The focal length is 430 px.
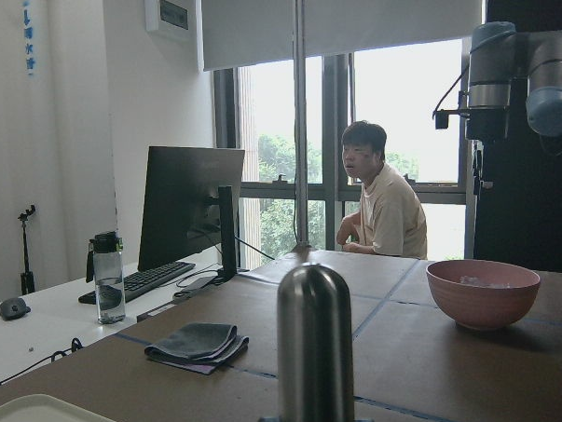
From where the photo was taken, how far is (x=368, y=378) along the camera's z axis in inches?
24.47

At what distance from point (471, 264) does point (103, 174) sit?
6.546 feet

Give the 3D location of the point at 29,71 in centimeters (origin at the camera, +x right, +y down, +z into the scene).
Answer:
(-136.4, -75.8, 235.9)

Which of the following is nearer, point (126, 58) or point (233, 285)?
point (233, 285)

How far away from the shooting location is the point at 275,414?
1.784 feet

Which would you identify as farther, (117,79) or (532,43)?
(117,79)

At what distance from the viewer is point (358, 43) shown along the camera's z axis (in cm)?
249.5

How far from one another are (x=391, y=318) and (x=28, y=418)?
61.5 centimetres

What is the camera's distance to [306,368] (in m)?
0.129

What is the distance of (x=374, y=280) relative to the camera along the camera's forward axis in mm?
1091

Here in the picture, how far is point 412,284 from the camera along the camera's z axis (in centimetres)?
105.5

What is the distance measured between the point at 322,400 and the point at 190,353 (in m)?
0.609

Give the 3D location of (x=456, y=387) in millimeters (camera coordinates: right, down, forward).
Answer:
(240, 243, 591)

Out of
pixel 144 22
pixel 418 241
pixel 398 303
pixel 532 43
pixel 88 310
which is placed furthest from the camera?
pixel 144 22

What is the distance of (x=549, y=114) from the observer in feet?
2.210

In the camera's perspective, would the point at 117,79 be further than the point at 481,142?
Yes

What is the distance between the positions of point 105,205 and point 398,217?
5.062 feet

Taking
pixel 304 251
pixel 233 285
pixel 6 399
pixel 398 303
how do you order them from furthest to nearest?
pixel 304 251 > pixel 233 285 > pixel 398 303 > pixel 6 399

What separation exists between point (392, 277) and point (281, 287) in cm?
103.4

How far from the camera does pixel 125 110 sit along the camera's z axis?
2.389 meters

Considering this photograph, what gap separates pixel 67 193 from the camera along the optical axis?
2.469 m

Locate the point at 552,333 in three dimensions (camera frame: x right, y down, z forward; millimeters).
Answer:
(478, 216, 756)

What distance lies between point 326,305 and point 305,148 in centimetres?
135.1
